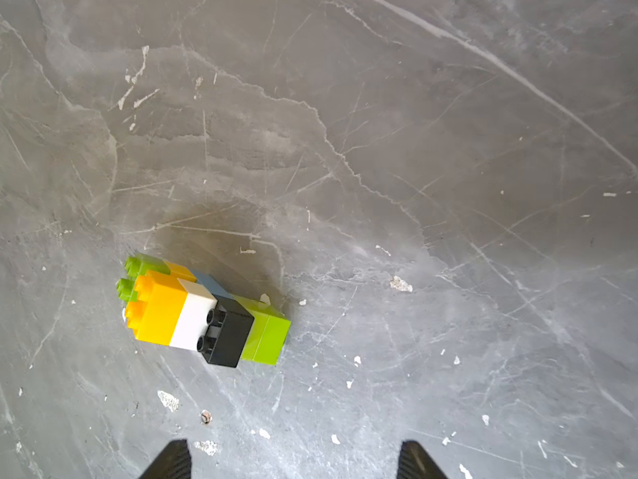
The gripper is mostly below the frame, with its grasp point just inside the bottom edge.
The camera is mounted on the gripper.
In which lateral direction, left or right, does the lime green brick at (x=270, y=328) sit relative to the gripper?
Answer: left
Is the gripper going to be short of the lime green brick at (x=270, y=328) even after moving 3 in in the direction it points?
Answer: Yes.
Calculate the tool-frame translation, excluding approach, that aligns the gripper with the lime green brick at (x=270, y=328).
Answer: 0.5 in left, then 2.2 in down.
